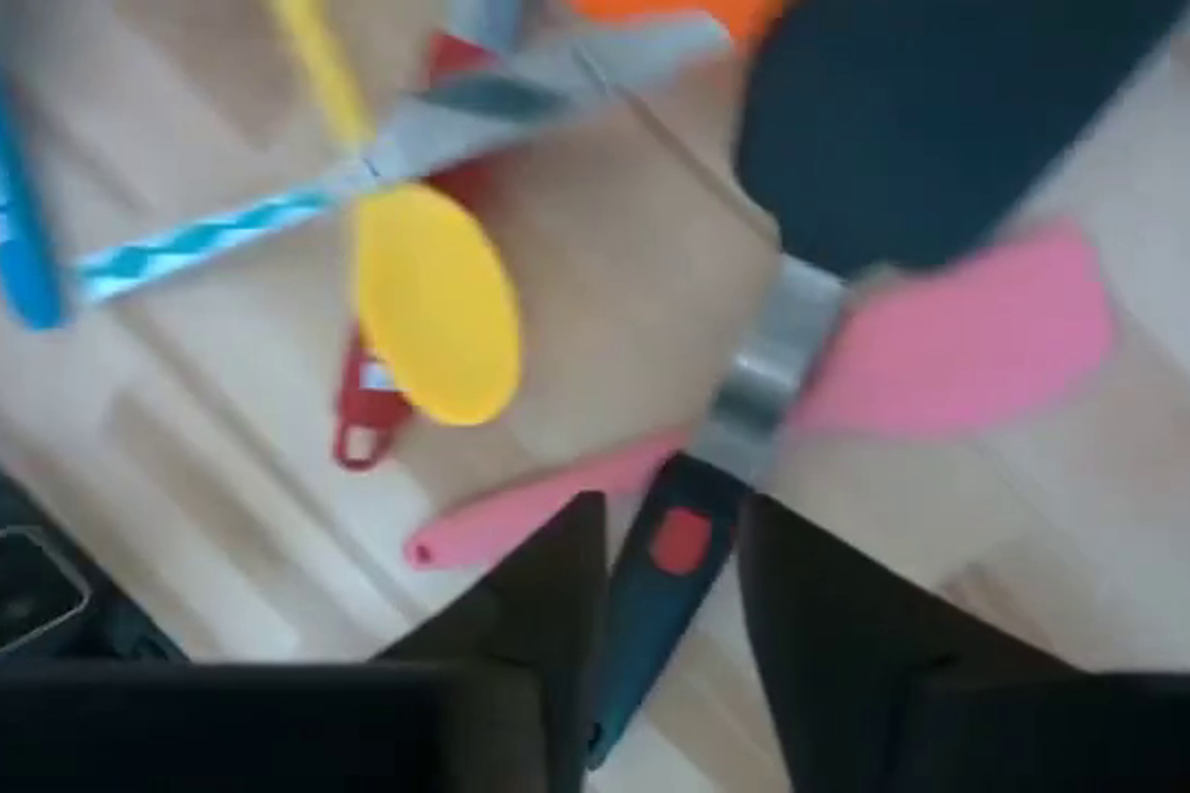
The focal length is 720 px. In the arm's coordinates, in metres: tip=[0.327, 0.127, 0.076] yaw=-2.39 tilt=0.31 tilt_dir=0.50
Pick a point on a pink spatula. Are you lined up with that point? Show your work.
Pink spatula: pixel (937, 340)
Going straight down, the gripper lands at: (743, 387)
Error right in the picture ~ 0.046 m
Error up in the picture ~ 0.014 m
Picture right, in the arm's axes = (cos(yaw), sin(yaw)) = (cos(-2.39), sin(-2.39)) = (-0.731, -0.683)
Picture up, in the arm's axes = (-sin(yaw), cos(yaw)) = (0.683, -0.731)
Move = error right * picture right + error up * picture up = 0.046 * (-0.731, -0.683) + 0.014 * (0.683, -0.731) = (-0.024, -0.042) m
Goal = tip + move = (0.327, 0.127) + (-0.024, -0.042) = (0.303, 0.085) m
Distance to move = sqrt((-0.024)**2 + (-0.042)**2) = 0.048 m
Lined up (within 0.02 m)? 0.048 >= 0.02, so no
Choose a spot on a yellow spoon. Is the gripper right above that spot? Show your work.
Yellow spoon: pixel (435, 320)
Going straight down, the gripper lands at: (743, 387)
Error right in the picture ~ -0.074 m
Error up in the picture ~ 0.017 m
Picture right, in the arm's axes = (cos(yaw), sin(yaw)) = (cos(-2.39), sin(-2.39)) = (-0.731, -0.683)
Picture up, in the arm's axes = (-sin(yaw), cos(yaw)) = (0.683, -0.731)
Move = error right * picture right + error up * picture up = -0.074 * (-0.731, -0.683) + 0.017 * (0.683, -0.731) = (0.066, 0.038) m
Goal = tip + move = (0.327, 0.127) + (0.066, 0.038) = (0.393, 0.165) m
Distance to move = sqrt(0.066**2 + 0.038**2) = 0.076 m
Lined up (within 0.02 m)? 0.076 >= 0.02, so no
